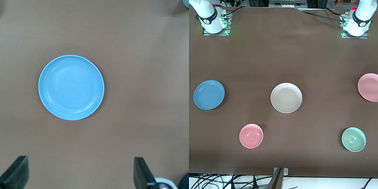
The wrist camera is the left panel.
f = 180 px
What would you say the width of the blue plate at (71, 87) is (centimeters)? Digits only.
20.5
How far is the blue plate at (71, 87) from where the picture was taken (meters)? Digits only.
0.559
